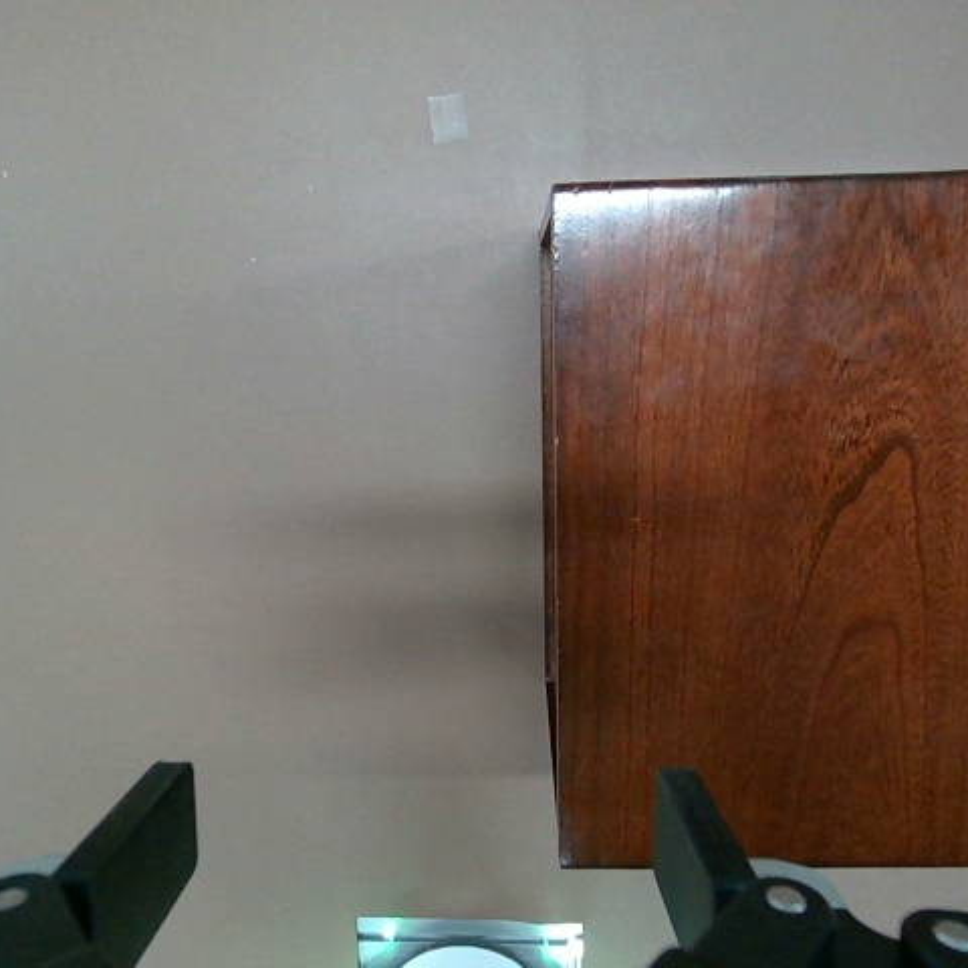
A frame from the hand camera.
Prompt: Side offset from my fingertips to the box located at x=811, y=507, in cm?
Response: From here, 16.8 centimeters to the right.

Prompt: Looking through the gripper camera, what's the vertical distance between the gripper's aim line and the box, in cm?
Response: 3.8 centimeters up in the tool frame.

Prompt: What forward distance along the gripper's axis separates the fingertips from the box, in cm?
Response: It's 20.4 centimeters.

